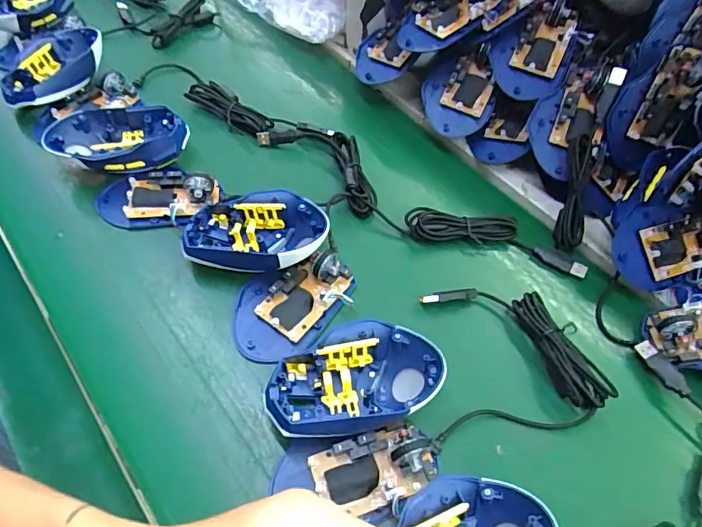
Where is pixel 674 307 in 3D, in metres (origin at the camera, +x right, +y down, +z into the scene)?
(0.262, 0.035, 0.396)

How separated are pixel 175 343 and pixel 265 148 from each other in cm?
22.7

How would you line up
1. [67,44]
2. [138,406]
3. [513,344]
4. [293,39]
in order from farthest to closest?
[293,39] > [67,44] > [513,344] > [138,406]

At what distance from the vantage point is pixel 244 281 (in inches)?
15.99

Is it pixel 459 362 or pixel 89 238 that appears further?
pixel 89 238

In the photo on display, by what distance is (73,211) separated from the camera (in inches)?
17.44

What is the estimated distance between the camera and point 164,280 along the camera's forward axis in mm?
406

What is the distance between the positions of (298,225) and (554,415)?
0.250m

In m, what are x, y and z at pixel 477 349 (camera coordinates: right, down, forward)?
(0.101, 0.069, 0.389)

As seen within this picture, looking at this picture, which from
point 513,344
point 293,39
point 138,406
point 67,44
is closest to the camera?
point 138,406

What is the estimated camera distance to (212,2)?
0.640 m

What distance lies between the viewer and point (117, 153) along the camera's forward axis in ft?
1.437

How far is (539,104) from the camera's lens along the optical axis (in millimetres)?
465

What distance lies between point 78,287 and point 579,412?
398 mm

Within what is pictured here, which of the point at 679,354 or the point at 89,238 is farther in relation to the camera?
the point at 89,238

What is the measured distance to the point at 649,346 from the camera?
14.91 inches

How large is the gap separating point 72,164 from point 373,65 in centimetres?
32.8

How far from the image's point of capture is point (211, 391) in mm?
358

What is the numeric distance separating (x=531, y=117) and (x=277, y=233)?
10.43 inches

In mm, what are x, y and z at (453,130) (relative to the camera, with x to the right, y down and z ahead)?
(104, -136, 498)

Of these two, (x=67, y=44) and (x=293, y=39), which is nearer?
(x=67, y=44)

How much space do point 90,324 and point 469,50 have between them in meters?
0.433

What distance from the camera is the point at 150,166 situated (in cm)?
45.8
